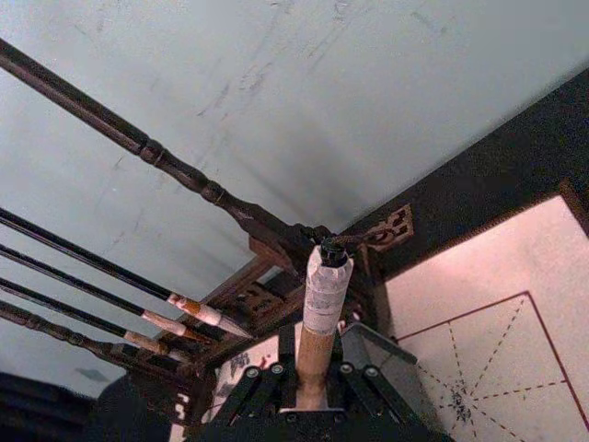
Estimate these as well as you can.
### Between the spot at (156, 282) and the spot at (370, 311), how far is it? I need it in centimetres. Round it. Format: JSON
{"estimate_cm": 35}

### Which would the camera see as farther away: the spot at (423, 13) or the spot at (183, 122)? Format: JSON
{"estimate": "spot at (183, 122)"}

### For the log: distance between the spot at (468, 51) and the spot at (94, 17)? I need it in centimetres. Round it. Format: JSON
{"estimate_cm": 27}

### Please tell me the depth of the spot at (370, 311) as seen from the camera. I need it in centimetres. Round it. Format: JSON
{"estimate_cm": 26}

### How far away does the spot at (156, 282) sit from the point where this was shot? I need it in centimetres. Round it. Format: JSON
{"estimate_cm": 51}

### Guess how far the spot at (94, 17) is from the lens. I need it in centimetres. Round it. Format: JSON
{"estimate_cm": 26}

